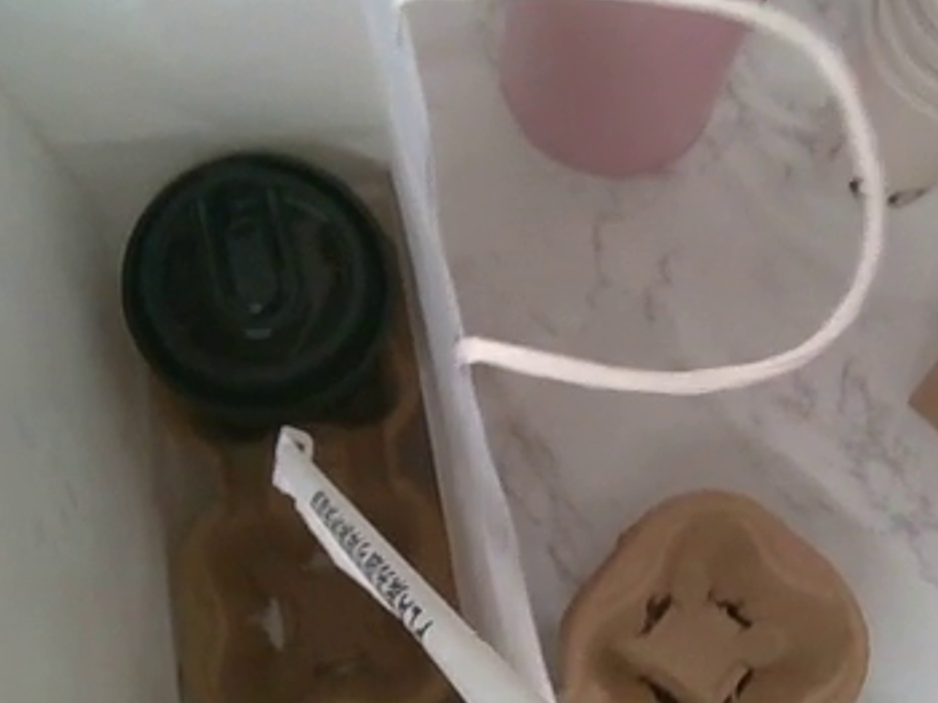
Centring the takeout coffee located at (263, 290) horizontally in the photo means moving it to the right.
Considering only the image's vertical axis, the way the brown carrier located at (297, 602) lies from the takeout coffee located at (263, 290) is down.
